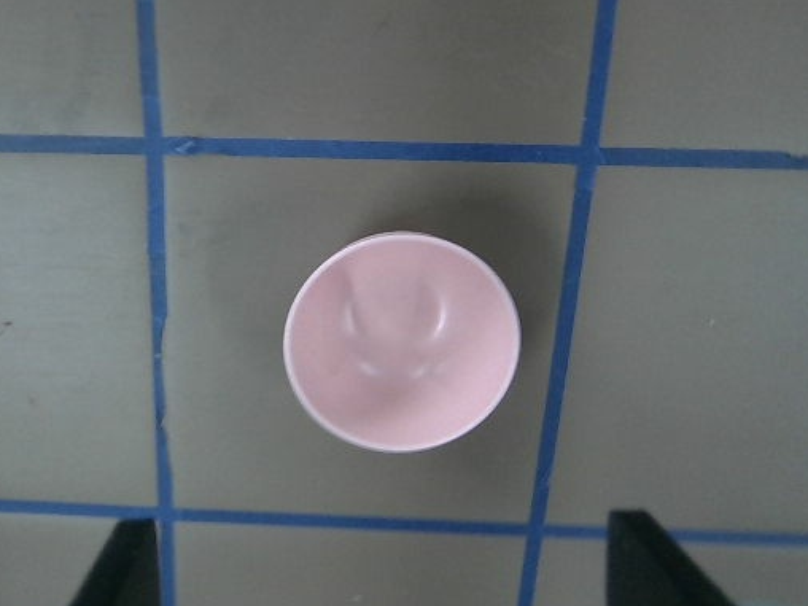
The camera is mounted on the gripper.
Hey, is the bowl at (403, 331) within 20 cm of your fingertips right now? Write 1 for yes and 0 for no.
0
